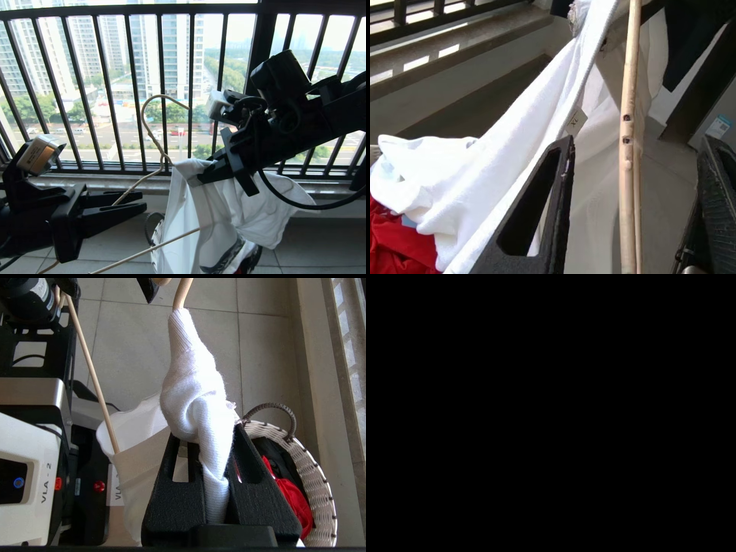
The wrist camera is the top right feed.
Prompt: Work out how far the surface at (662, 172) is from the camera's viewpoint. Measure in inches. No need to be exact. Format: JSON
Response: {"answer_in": 54}

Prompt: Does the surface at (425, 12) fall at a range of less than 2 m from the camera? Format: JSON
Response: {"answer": true}

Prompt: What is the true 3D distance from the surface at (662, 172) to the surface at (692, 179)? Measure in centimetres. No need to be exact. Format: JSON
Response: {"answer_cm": 13}

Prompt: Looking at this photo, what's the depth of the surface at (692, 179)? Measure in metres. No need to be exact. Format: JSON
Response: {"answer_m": 1.39}

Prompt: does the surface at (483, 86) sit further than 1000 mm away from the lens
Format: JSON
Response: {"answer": true}

